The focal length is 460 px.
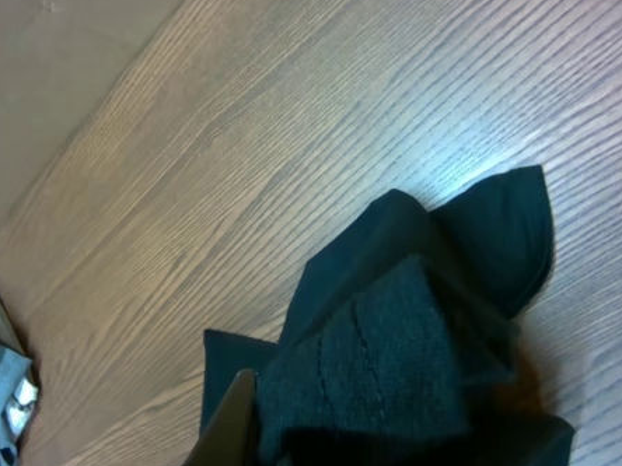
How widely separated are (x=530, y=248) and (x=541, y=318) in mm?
55

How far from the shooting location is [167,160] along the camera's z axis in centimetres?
53.6

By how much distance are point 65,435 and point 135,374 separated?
0.170 meters

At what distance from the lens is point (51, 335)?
619mm

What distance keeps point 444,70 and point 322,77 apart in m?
0.116

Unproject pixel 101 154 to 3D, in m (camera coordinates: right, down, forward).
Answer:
(-0.282, -0.106, 0.583)

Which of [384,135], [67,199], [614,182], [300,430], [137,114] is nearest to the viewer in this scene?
[300,430]

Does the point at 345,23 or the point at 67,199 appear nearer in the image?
the point at 345,23

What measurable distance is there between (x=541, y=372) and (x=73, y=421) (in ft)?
1.877

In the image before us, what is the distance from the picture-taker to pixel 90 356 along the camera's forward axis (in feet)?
1.912

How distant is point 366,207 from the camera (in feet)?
1.422

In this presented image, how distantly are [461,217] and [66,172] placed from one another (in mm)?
525

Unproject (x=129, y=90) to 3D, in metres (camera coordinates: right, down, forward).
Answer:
(-0.235, -0.185, 0.565)

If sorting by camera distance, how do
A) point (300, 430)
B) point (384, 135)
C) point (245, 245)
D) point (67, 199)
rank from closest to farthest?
point (300, 430) < point (384, 135) < point (245, 245) < point (67, 199)

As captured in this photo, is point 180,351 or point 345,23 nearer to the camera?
point 345,23

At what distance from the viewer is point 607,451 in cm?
35.6

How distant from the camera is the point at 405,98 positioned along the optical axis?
0.421 metres

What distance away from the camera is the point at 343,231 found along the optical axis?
440mm

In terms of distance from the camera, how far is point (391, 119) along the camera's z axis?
0.426 m

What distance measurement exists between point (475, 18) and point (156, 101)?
1.192 feet

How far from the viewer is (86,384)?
0.585m

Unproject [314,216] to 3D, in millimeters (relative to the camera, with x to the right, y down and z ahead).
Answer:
(2, -17, 455)

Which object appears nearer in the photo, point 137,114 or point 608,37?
point 608,37
